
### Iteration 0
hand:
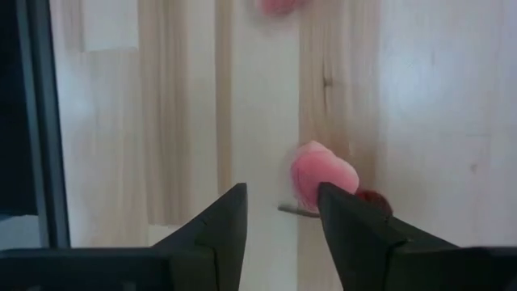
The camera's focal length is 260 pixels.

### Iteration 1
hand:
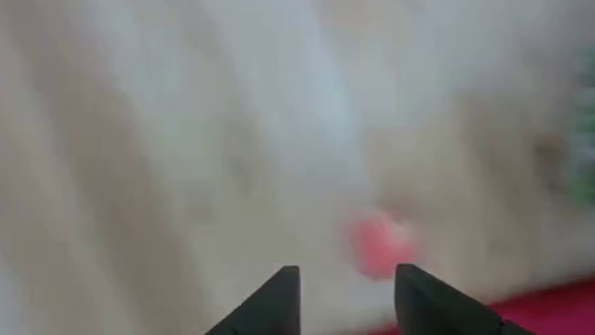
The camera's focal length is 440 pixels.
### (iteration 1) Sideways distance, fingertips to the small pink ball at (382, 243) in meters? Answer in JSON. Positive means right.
{"right_m": 0.024}

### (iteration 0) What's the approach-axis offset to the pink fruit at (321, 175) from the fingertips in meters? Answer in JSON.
{"answer_m": 0.009}

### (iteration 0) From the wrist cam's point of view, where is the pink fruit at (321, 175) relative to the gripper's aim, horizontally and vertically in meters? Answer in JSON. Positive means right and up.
{"right_m": 0.017, "up_m": 0.003}

